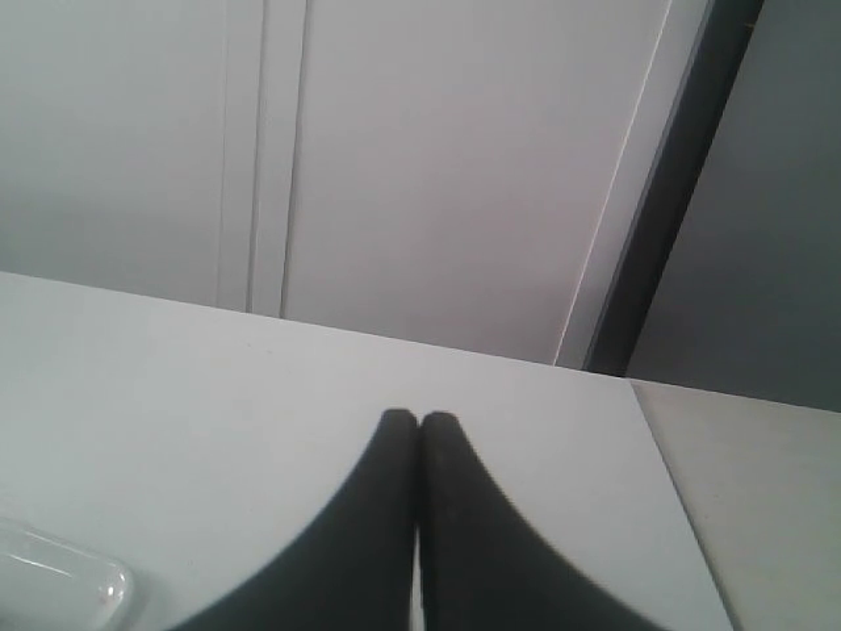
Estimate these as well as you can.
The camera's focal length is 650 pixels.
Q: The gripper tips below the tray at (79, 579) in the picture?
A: No.
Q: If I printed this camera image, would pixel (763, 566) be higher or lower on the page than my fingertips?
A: Pixel (763, 566) is lower in the camera image.
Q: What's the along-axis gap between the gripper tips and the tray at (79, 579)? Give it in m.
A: 0.241 m from the fingertips.
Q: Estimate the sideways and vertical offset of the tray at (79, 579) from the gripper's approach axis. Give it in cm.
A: It's 22.2 cm left and 26.2 cm down.
